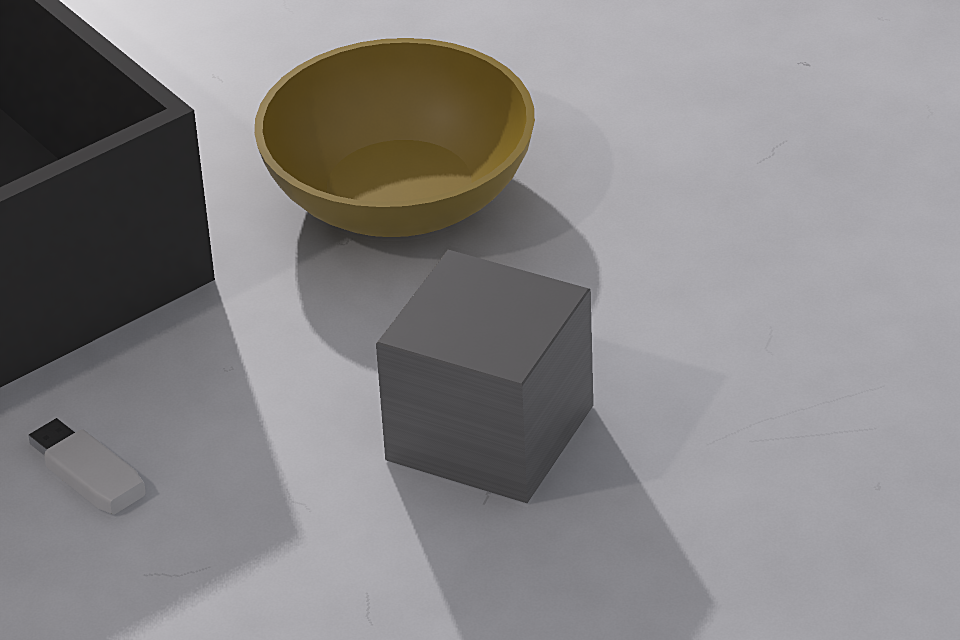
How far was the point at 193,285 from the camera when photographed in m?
1.147

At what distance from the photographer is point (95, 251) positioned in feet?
3.637

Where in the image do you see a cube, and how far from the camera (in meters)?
(486, 375), 1.029 meters

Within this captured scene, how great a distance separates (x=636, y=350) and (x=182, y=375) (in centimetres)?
15.6

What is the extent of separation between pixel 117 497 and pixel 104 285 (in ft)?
0.306

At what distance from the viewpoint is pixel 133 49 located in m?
1.262

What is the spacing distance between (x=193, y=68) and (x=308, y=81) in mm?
74

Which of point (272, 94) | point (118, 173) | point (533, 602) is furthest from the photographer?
point (272, 94)

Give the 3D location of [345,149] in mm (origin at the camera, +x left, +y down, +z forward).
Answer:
(50, -63, 1199)

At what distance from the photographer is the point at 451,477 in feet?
3.499

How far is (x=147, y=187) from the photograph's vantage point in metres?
1.109

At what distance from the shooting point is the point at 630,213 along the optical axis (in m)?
1.172

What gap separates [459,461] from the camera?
1060mm

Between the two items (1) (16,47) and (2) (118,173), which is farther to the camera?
(1) (16,47)

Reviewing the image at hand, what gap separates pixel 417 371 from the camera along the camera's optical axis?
3.420 ft

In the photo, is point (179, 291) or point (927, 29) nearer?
point (179, 291)

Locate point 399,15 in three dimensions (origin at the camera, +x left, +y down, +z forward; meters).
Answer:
(0.032, -0.119, 1.272)

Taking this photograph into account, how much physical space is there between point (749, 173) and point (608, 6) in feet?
0.391
